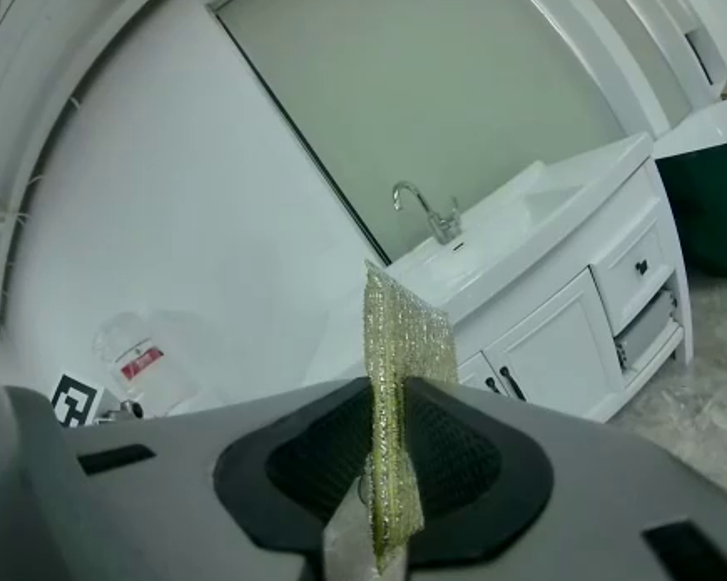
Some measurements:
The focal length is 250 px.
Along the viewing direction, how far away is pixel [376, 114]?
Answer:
about 928 mm
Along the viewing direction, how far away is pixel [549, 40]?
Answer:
about 741 mm
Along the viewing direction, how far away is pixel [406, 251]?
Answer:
about 1047 mm
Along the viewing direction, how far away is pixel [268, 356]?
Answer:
about 1052 mm
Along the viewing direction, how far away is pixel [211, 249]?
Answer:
about 966 mm
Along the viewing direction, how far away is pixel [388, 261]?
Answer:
about 1071 mm
